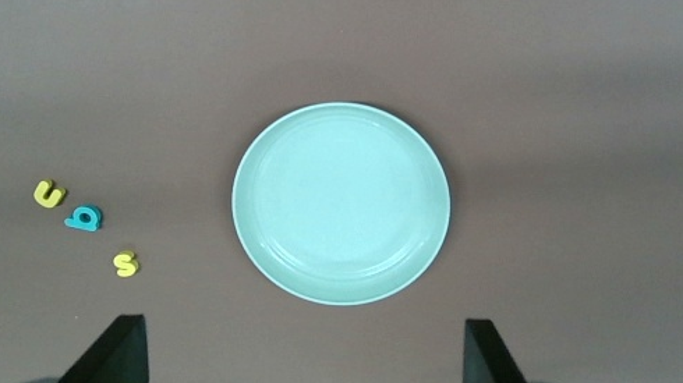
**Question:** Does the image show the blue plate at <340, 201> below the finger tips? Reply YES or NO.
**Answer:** NO.

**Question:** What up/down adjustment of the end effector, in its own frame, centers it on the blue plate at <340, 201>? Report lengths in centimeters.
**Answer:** Down 4.4 cm.

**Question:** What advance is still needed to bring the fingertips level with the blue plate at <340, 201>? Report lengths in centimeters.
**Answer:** 34.9 cm.

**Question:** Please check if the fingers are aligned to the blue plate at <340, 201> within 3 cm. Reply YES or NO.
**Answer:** NO.

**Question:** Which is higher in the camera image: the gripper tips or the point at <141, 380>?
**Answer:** The gripper tips.

